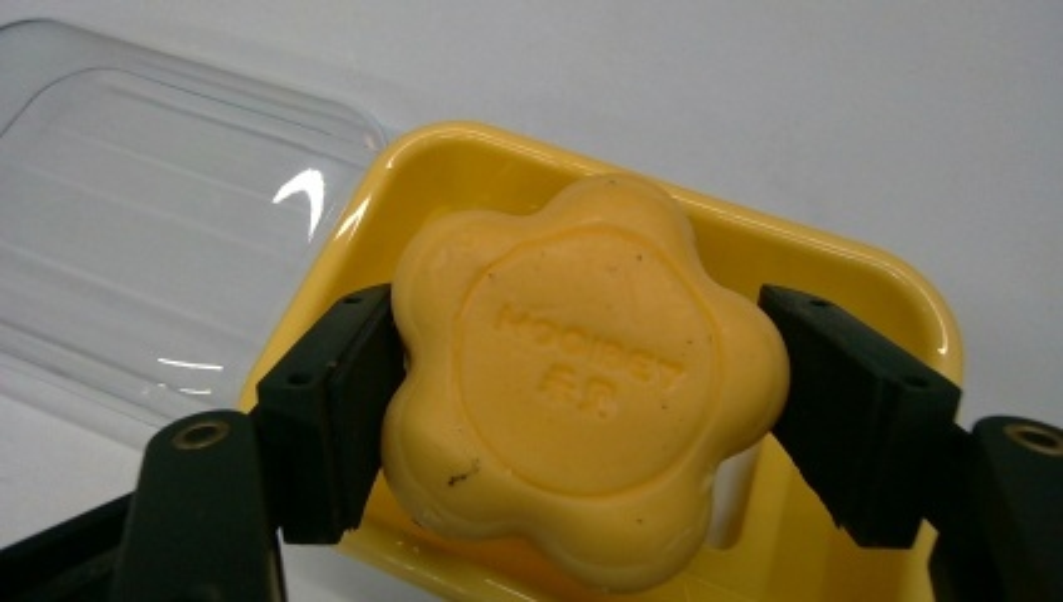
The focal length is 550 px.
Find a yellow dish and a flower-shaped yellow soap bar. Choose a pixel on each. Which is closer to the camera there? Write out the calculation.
Yellow dish: pixel (455, 166), depth ≈ 13.0 cm
Flower-shaped yellow soap bar: pixel (595, 380), depth ≈ 7.0 cm
Comparison: 7.0 < 13.0
Closer: flower-shaped yellow soap bar
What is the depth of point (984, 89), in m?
0.176
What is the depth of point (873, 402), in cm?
6.8
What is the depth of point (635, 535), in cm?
6.6
